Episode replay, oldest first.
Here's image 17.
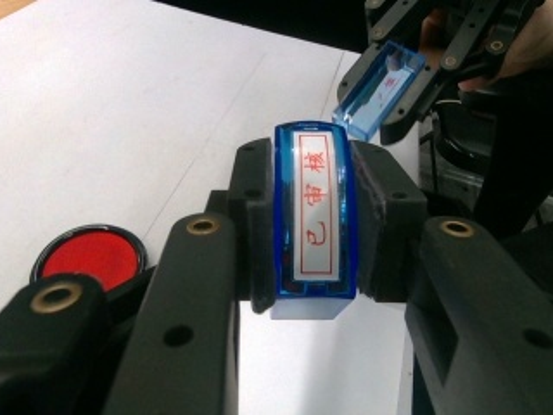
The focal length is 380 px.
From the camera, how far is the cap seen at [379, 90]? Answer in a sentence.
That's 7.3 inches.

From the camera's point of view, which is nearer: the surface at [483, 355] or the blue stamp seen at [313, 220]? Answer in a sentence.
The surface at [483, 355] is nearer the lens.

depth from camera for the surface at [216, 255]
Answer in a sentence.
It's about 2.8 inches away.

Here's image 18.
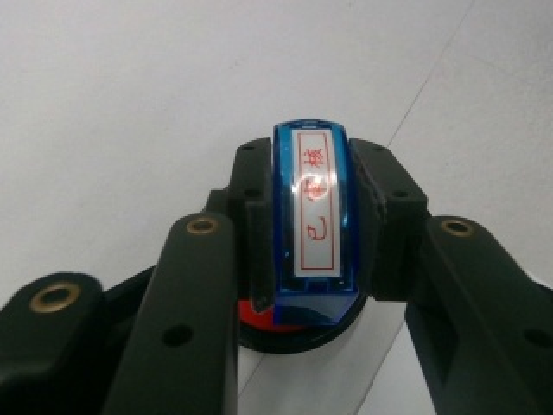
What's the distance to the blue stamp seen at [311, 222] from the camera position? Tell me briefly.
3.6 inches from the camera.

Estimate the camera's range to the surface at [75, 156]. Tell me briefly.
Approximately 6.4 inches.

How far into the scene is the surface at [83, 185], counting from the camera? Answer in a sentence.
The surface at [83, 185] sits about 6.2 inches away.

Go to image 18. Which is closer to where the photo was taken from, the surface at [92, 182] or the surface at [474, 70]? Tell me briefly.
The surface at [92, 182].

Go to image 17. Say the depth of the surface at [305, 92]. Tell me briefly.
Roughly 16.6 inches.

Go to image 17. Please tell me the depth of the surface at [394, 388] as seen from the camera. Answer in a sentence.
Its depth is about 8.9 inches.

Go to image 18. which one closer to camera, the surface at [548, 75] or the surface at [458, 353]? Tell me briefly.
The surface at [458, 353], by the look of it.

